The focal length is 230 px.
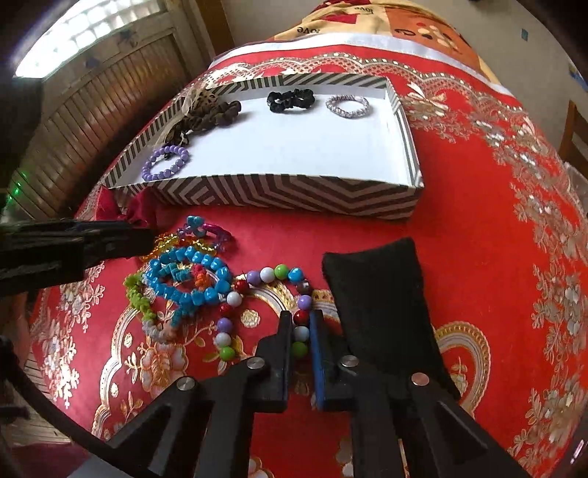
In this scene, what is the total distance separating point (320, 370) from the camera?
0.08 meters

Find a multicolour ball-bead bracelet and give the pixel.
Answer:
(265, 305)

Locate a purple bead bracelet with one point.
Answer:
(165,163)

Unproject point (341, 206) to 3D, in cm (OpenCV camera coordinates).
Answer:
(3.0, -3.6, 14.7)

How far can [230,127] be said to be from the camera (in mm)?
244

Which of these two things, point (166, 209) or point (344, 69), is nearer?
point (166, 209)

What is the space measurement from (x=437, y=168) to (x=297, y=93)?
0.697 ft

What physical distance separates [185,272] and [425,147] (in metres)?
0.25

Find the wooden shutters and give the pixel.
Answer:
[92,99]

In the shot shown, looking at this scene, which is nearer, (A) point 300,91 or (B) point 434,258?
(B) point 434,258

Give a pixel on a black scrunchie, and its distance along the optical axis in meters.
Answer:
(291,100), 0.224 meters

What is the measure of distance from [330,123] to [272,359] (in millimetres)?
236

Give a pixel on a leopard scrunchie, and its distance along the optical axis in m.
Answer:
(206,112), 0.253 m

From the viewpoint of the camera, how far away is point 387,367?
0.288 feet

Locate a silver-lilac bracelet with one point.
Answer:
[347, 107]

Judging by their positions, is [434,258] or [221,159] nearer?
[434,258]

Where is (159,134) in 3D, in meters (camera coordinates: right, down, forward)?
(-0.207, -0.192, 0.258)

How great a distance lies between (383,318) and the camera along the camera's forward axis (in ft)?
0.32

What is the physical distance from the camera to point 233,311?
13.7 cm

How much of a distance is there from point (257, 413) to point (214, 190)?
0.15 m

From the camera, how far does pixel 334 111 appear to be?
22.0 cm

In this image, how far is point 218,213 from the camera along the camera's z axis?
0.580ft

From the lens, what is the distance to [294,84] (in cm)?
24.9
